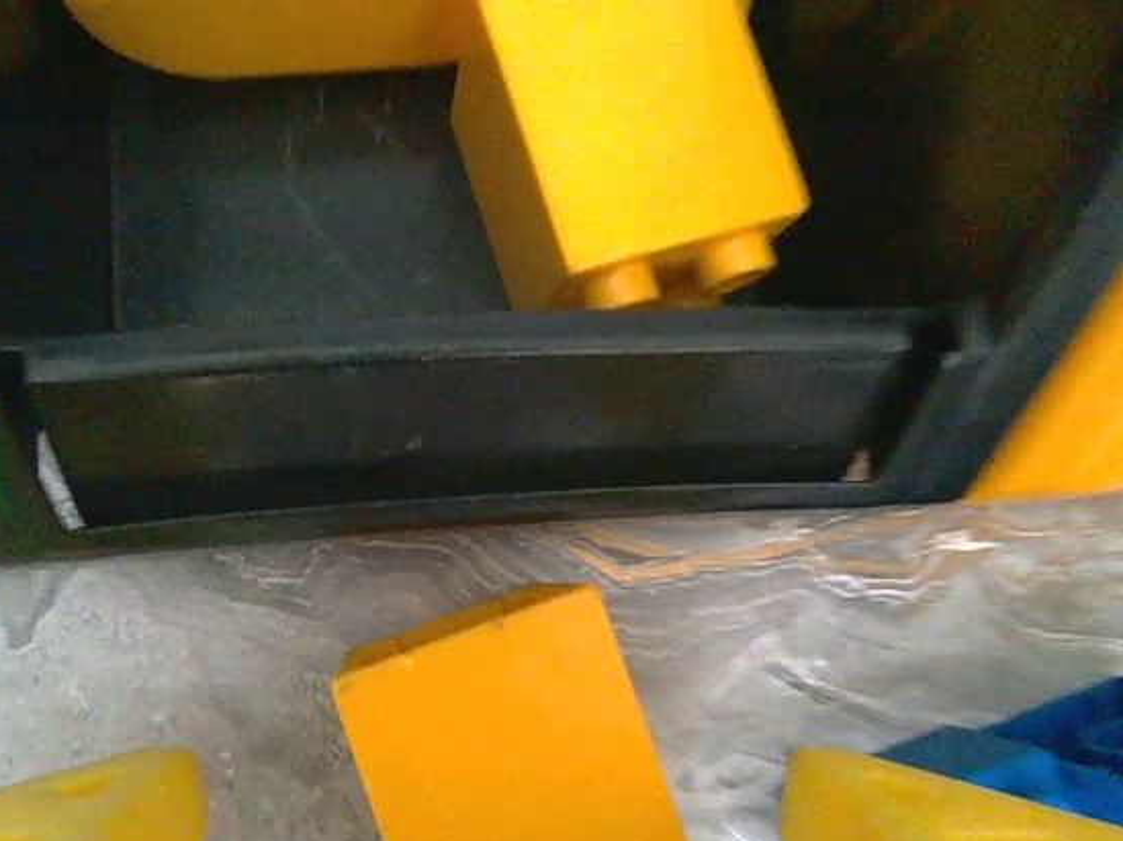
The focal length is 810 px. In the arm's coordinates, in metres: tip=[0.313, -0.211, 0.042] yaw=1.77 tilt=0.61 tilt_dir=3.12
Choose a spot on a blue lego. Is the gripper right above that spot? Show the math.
Blue lego: pixel (1054, 756)
Spot straight below the gripper: (491, 794)
Error right in the picture ~ 0.084 m
Error up in the picture ~ -0.001 m
Picture right, in the arm's axes = (cos(yaw), sin(yaw)) = (cos(1.77), sin(1.77)) = (-0.198, 0.980)
Picture up, in the arm's axes = (-sin(yaw), cos(yaw)) = (-0.980, -0.198)
Move = error right * picture right + error up * picture up = 0.084 * (-0.198, 0.980) + (-0.001) * (-0.980, -0.198) = (-0.016, 0.083) m
Goal = tip + move = (0.313, -0.211) + (-0.016, 0.083) = (0.297, -0.128) m
Length of the move = sqrt((-0.016)**2 + 0.083**2) = 0.085 m
Lined up (within 0.02 m)? 0.085 >= 0.02, so no
